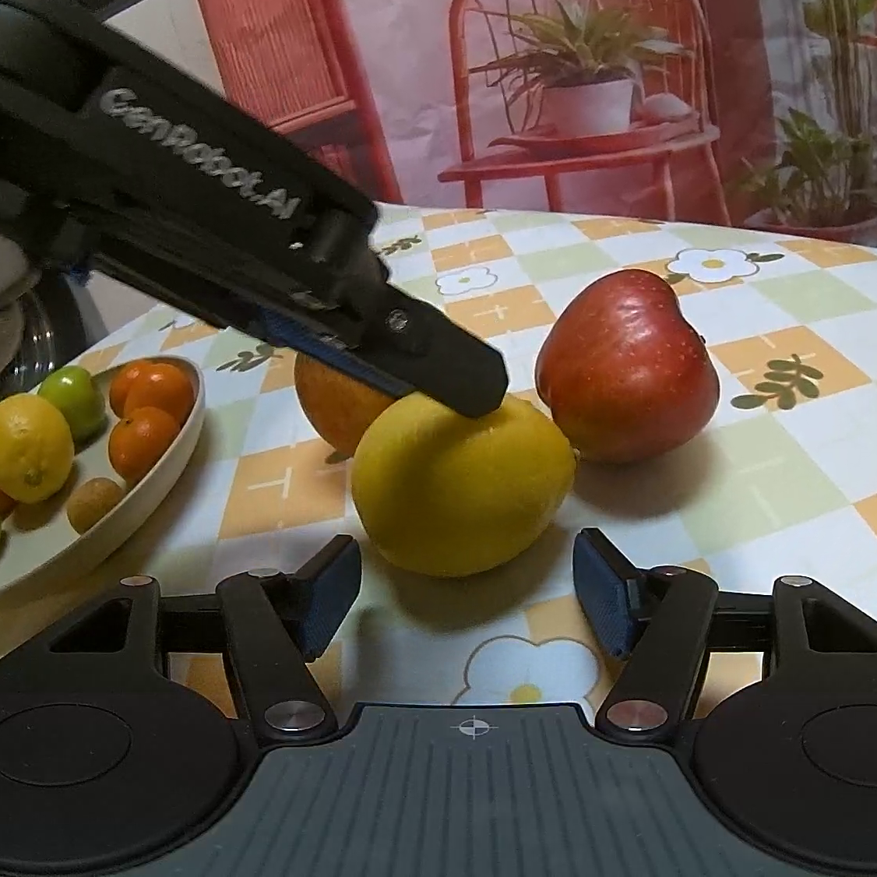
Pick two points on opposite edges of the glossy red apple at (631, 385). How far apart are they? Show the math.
True size ≈ 6.0 cm
Edges: (578, 295), (670, 450)
Apparent size = √((670 − 578)² + (450 − 295)²) = 180 px
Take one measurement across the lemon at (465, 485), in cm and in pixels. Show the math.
True size ≈ 6.0 cm
Edges: (351, 482), (568, 489)
Apparent size = √((568 − 351)² + (489 − 482)²) = 217 px
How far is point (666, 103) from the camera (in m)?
0.785
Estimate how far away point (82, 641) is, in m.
0.066
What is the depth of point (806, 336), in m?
0.239
